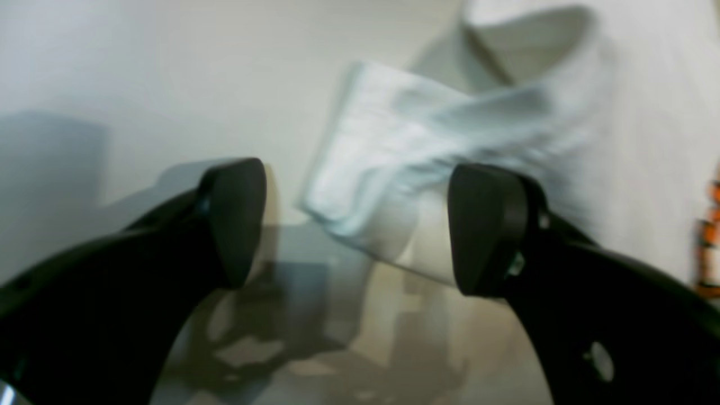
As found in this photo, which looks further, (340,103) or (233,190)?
(340,103)

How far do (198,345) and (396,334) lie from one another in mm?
79

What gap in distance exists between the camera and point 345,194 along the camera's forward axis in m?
0.12

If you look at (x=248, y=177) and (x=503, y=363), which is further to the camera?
(x=503, y=363)

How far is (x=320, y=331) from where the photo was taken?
12.5 cm

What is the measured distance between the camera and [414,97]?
0.379ft

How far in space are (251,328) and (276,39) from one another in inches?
4.14

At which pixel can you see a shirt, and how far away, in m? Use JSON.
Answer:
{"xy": [394, 163], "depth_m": 0.118}

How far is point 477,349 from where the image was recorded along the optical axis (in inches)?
5.92

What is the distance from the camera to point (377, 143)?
11.7 cm

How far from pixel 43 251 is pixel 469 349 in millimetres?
170

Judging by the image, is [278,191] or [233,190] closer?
[233,190]

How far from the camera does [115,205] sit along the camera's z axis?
0.319 ft

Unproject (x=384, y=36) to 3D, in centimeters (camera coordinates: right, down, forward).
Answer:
(0.7, -6.3, 11.3)

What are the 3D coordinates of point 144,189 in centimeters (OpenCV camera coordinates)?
(-7.2, -0.5, 9.9)

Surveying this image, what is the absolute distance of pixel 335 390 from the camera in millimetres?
131

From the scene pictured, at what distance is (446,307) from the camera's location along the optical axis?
141 millimetres
